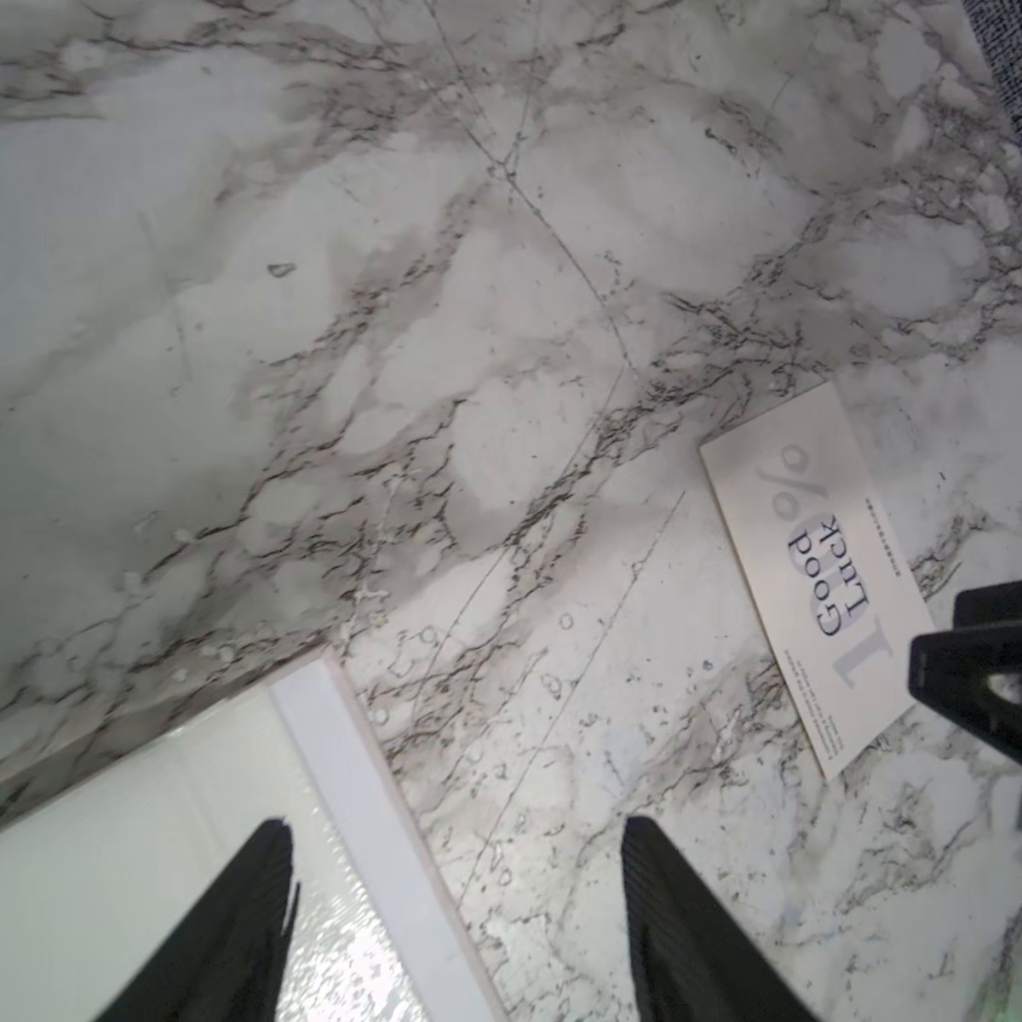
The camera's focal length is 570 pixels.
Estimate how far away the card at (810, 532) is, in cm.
23.6
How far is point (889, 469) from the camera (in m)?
0.265
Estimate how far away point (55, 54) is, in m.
0.170
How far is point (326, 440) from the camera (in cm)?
18.3
